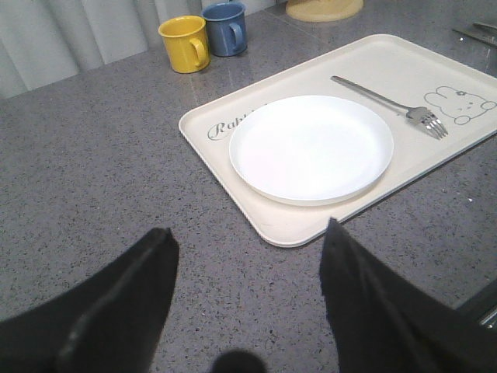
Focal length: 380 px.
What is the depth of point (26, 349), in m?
0.06
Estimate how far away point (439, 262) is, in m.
0.33
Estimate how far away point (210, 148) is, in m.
0.47
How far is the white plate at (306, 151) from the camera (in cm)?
42.2
